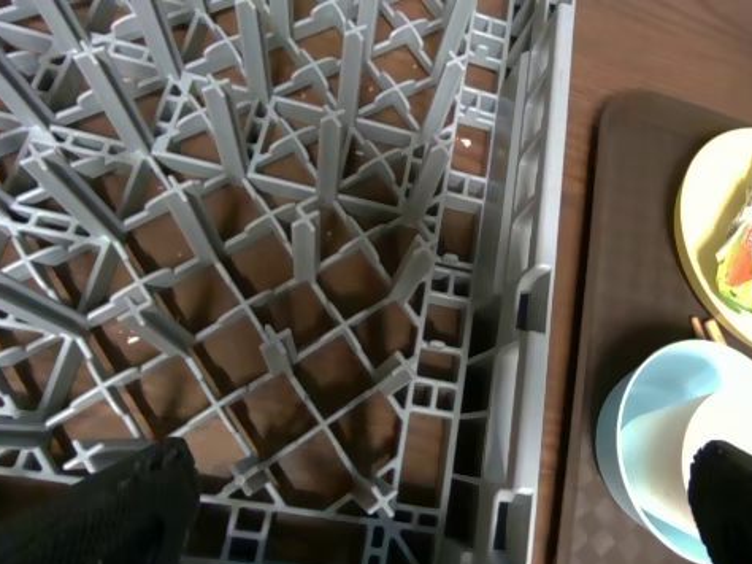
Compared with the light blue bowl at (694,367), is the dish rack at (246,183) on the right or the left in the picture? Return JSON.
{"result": "left"}
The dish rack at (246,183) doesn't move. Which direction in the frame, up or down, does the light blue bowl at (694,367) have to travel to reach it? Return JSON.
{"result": "up"}
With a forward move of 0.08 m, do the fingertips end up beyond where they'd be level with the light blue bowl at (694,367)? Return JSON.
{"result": false}
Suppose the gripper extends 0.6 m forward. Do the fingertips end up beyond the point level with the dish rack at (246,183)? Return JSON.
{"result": true}
